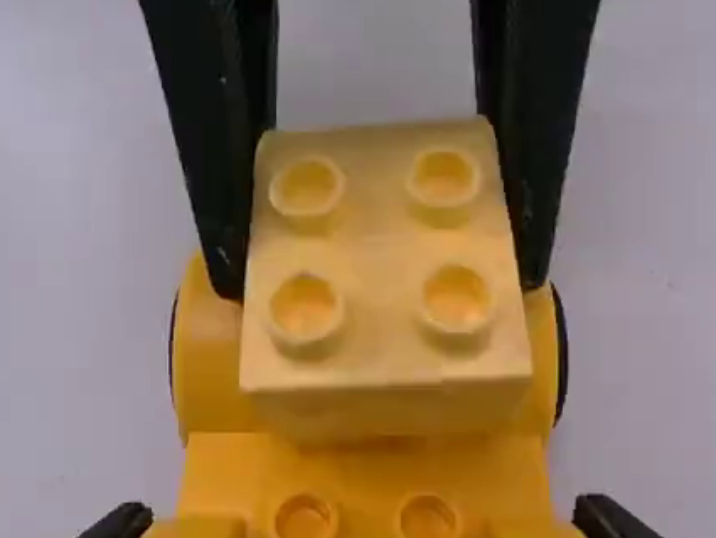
How do the point at <678, 414> and the pale block at pixel <381, 262> compare, which is closer to the camera?
=> the pale block at pixel <381, 262>
How do the point at <152, 439> and the point at <74, 110> compare, which is closer to the camera?
=> the point at <152, 439>
How do the point at <352, 171> and the point at <42, 123> compare, which is closer to the camera?
=> the point at <352, 171>
Measure the straight-line distance from the point at <42, 123> to the point at <352, 171>. I need it in inches. Roughly is fine. Don't use digits.
=> five inches
Compute the depth of the point at <411, 238> in camera coordinates. I need it in inches. Roughly is fine. Don't use digits.
=> three inches
